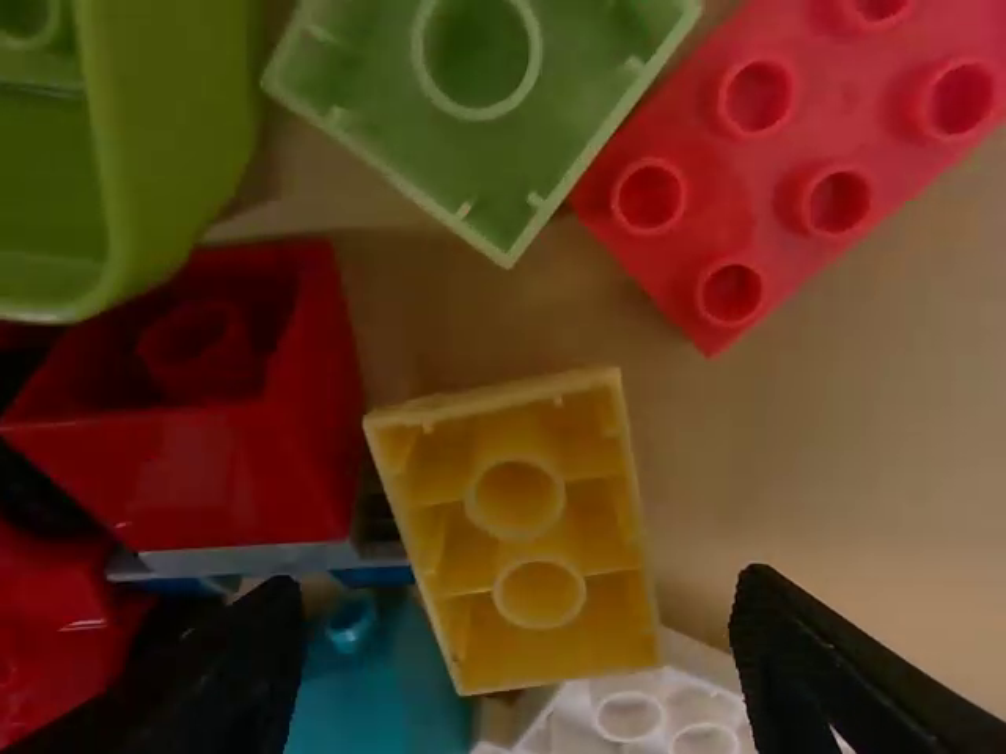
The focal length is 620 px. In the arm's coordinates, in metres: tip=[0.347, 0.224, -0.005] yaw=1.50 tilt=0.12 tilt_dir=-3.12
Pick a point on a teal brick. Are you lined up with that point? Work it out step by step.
Teal brick: at (379, 677)
Spot straight below the gripper: (519, 605)
Gap right in the picture ≈ -0.024 m
Gap up in the picture ≈ -0.017 m
Picture right, in the arm's axes = (cos(yaw), sin(yaw)) = (cos(1.50), sin(1.50)) = (0.071, 0.997)
Picture up, in the arm's axes = (-sin(yaw), cos(yaw)) = (-0.997, 0.071)
Move = gap right × picture right + gap up × picture up = -0.024 × (0.071, 0.997) + (-0.017) × (-0.997, 0.071) = (0.015, -0.025) m
Goal = tip + move = (0.347, 0.224) + (0.015, -0.025) = (0.362, 0.199) m
Distance to move = √(0.015² + (-0.025)²) = 0.029 m
Lined up (within 0.02 m)? 0.029 ≥ 0.02, so no
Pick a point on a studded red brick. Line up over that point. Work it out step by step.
Studded red brick: at (802, 142)
Spot straight below the gripper: (519, 605)
Gap right in the picture ≈ 0.035 m
Gap up in the picture ≈ 0.067 m
Picture right, in the arm's axes = (cos(yaw), sin(yaw)) = (cos(1.50), sin(1.50)) = (0.071, 0.997)
Picture up, in the arm's axes = (-sin(yaw), cos(yaw)) = (-0.997, 0.071)
Move = gap right × picture right + gap up × picture up = 0.035 × (0.071, 0.997) + 0.067 × (-0.997, 0.071) = (-0.064, 0.040) m
Goal = tip + move = (0.347, 0.224) + (-0.064, 0.040) = (0.283, 0.264) m
Distance to move = √((-0.064)² + 0.040²) = 0.075 m
Lined up before the move (within 0.02 m)? 0.075 ≥ 0.02, so no
